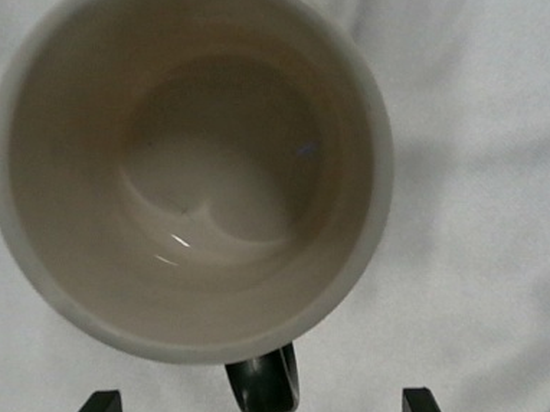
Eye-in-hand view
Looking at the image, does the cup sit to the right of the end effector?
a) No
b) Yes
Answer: a
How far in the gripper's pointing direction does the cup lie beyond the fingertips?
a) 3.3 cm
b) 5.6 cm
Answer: b
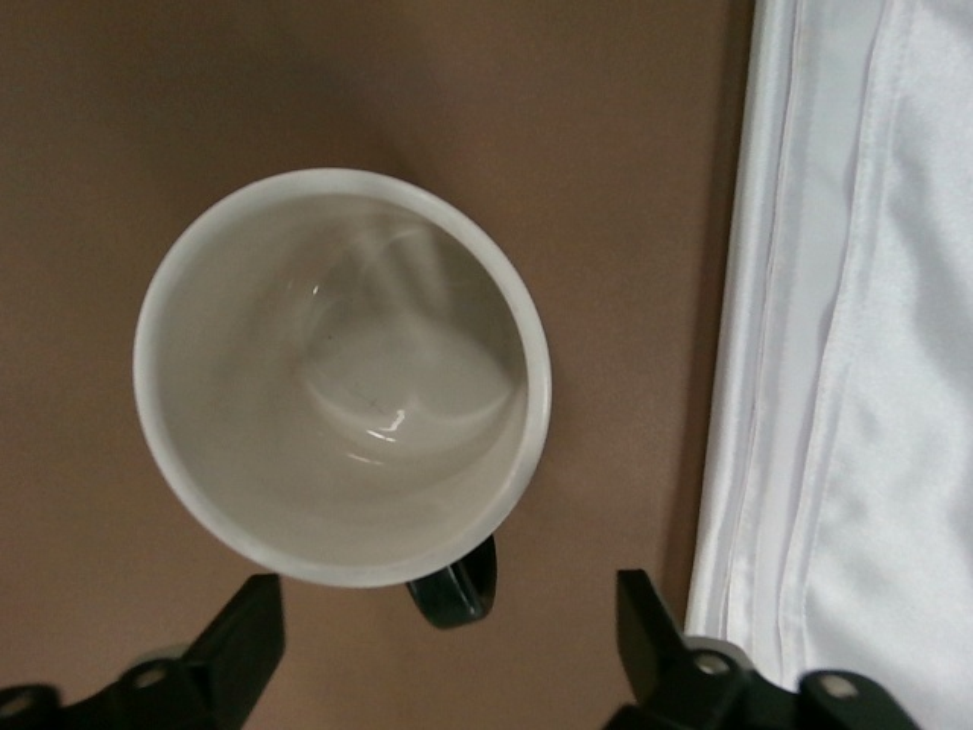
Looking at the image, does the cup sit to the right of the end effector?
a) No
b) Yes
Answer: a
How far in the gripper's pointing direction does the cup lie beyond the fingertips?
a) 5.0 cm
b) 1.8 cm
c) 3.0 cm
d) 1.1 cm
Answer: a
